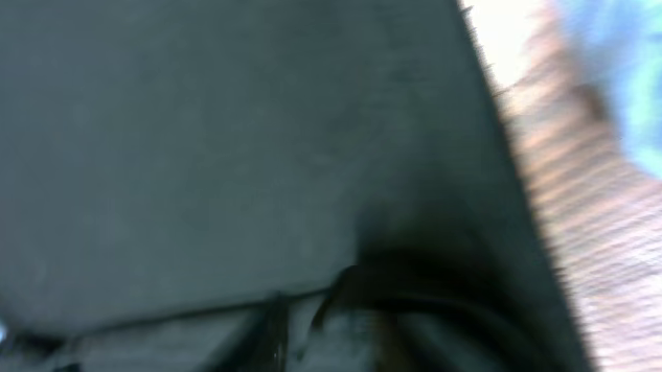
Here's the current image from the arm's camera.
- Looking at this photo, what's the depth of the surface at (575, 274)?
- 3.9 inches
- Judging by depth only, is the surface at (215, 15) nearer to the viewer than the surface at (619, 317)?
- no
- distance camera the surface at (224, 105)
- 5.3 inches
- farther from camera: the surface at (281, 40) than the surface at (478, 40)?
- yes
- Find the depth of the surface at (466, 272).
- 4.3 inches
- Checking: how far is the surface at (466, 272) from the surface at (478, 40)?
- 2.7 inches
